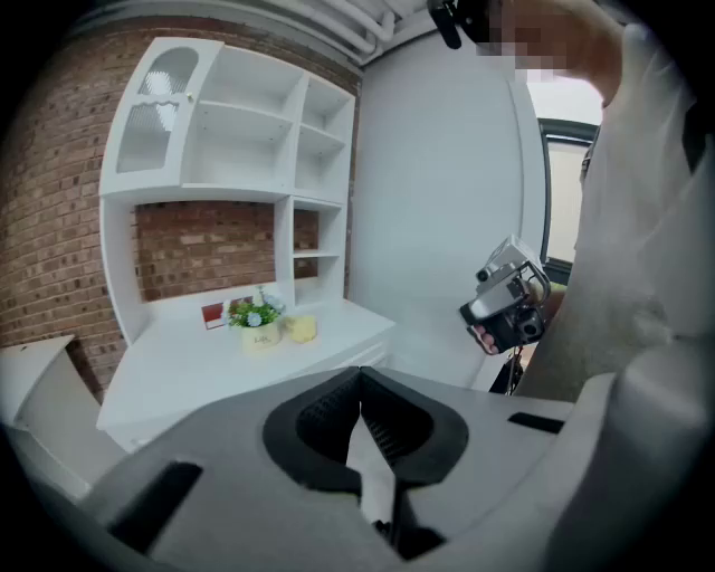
* **the surface at (250, 342) distance to camera:** 44.3 centimeters
* **farther item, the surface at (312, 163) vs the surface at (502, 322):** The surface at (312, 163)
* **camera range to the surface at (438, 208):** 74.6 centimeters
